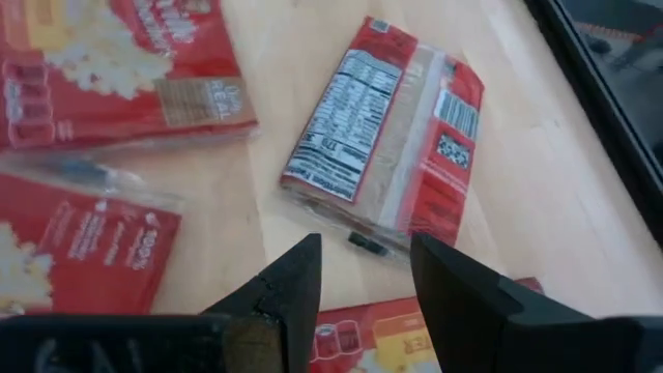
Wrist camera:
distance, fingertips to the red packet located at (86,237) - 4.2 inches
